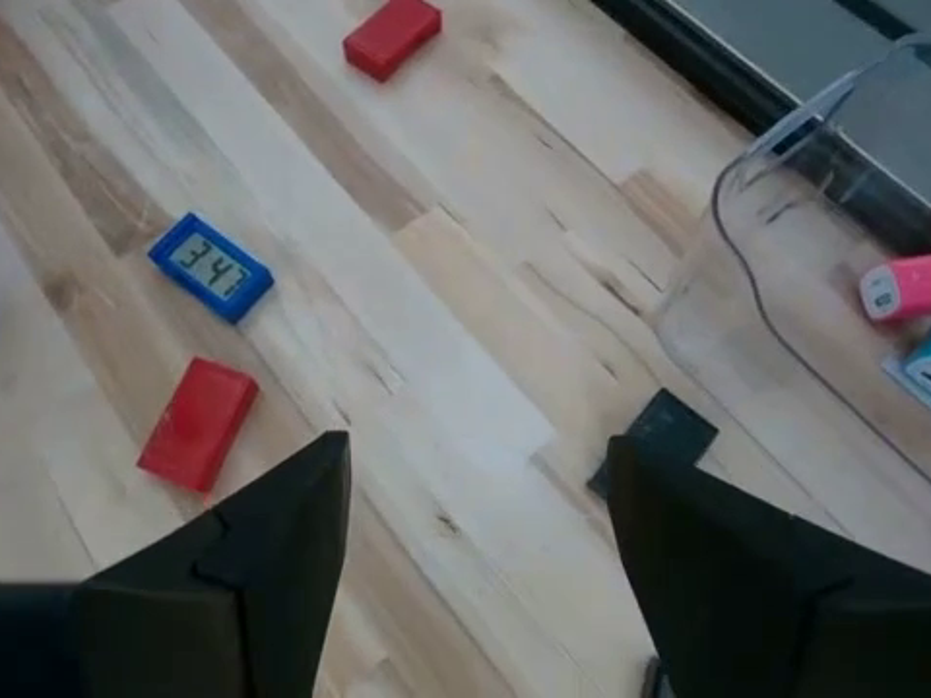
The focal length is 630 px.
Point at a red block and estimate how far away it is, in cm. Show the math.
Position in the image: (212, 400)
Endpoints: (171, 482), (226, 368)
Size in the image = sqrt((226 - 171)**2 + (482 - 368)**2) = 127 px
Real size ~ 6.1 cm
Depth = focal length * real size / size in the image = 630 * 6.1 / 127 = 30.3 cm
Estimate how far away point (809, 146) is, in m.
0.379
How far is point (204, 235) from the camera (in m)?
0.355
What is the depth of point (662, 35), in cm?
41.4
